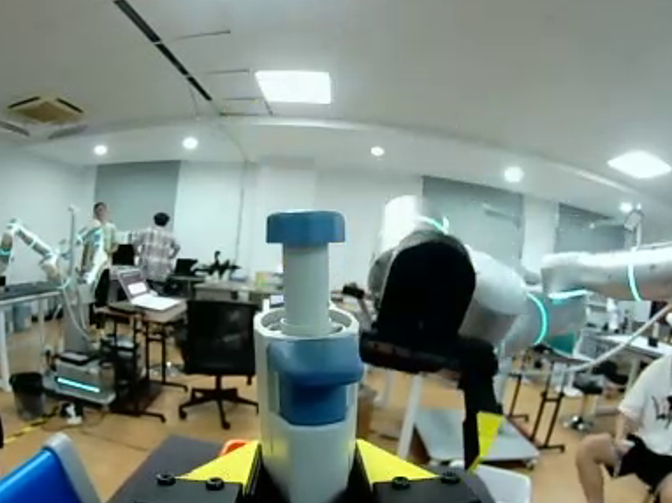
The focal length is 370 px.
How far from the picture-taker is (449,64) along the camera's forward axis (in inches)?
93.85

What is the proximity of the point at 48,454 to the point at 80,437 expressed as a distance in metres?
2.192

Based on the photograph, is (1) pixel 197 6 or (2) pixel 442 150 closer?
(1) pixel 197 6

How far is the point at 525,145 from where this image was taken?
3.665 meters

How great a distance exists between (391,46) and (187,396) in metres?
2.969

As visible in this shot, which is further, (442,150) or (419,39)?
(442,150)

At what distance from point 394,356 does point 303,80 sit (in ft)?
9.688

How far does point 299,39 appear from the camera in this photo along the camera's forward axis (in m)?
2.251

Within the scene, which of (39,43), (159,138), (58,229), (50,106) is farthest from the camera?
(58,229)

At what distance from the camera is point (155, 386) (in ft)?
8.678

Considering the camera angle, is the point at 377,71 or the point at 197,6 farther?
the point at 377,71

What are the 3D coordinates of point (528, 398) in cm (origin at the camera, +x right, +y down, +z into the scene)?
(202.0, 142.4, 326.3)

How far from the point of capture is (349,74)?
109.17 inches

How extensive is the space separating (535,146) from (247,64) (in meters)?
3.040

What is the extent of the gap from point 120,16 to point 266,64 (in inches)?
47.21

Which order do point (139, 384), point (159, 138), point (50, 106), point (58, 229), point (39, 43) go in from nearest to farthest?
point (39, 43), point (139, 384), point (50, 106), point (159, 138), point (58, 229)

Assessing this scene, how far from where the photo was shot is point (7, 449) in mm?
1251

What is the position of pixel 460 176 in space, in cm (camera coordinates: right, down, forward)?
(182.6, -113.3, 524.3)

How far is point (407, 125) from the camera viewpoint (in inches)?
149.55

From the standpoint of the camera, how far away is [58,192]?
4.573 meters

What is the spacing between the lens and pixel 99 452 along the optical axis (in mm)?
1554

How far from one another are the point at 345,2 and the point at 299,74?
98.3 centimetres

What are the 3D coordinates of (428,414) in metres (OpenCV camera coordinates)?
(0.712, 1.190, 2.542)
